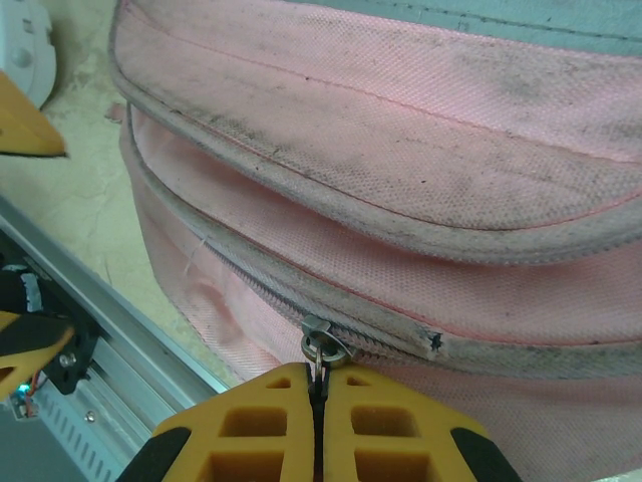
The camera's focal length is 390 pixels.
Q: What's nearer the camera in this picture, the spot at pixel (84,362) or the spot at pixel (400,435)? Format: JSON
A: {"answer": "spot at pixel (400,435)"}
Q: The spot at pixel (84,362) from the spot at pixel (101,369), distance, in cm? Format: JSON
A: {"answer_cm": 2}
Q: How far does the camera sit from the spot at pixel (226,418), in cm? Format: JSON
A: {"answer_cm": 7}
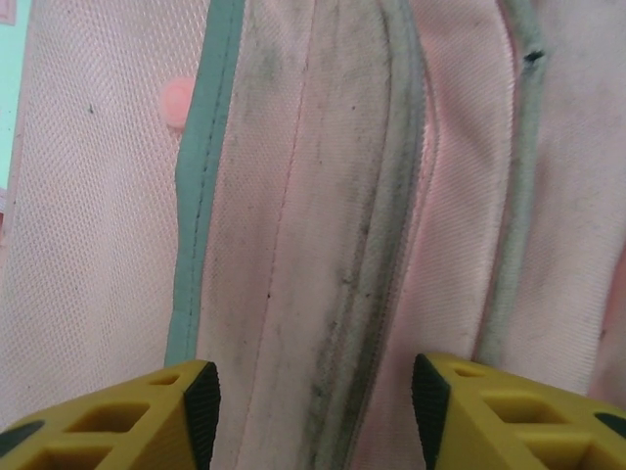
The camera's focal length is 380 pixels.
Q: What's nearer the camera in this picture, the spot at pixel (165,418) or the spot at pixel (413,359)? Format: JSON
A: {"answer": "spot at pixel (165,418)"}
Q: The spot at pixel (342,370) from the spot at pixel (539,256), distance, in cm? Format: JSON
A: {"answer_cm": 6}
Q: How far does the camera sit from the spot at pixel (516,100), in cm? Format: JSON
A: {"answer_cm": 9}
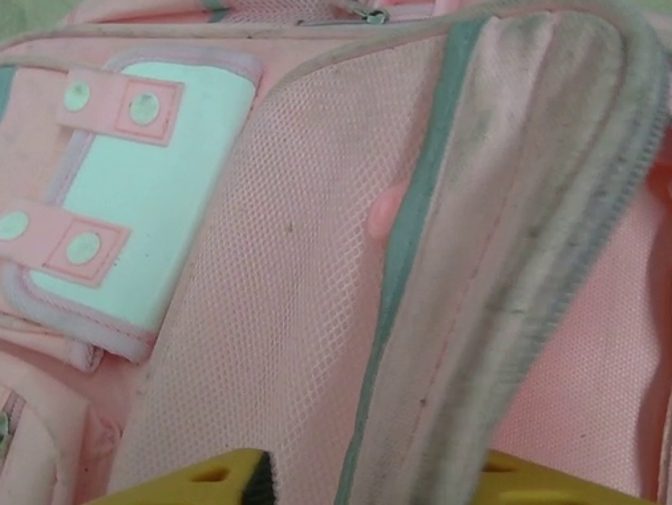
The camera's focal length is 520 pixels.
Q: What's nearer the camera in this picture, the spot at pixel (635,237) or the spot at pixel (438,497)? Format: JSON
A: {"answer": "spot at pixel (438,497)"}
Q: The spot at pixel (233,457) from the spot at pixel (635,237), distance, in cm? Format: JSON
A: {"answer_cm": 11}
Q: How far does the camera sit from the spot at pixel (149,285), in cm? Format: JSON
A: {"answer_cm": 17}
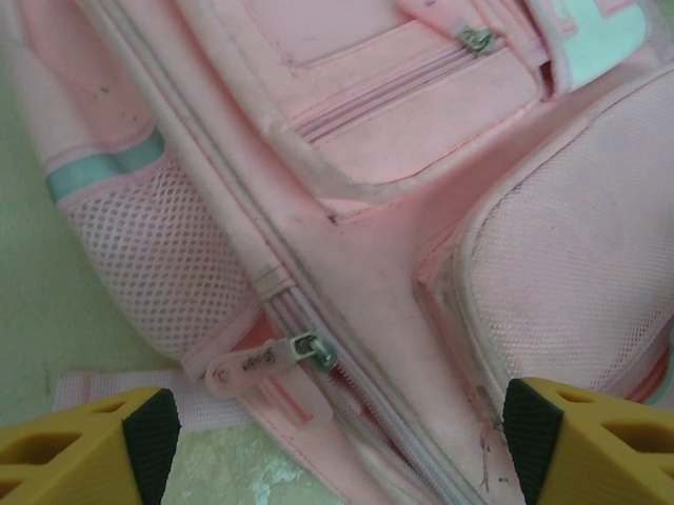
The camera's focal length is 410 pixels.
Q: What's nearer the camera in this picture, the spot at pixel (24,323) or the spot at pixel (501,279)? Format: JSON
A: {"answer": "spot at pixel (501,279)"}
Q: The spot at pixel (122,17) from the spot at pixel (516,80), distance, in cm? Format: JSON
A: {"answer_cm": 15}
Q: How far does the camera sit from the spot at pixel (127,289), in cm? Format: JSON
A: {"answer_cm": 15}
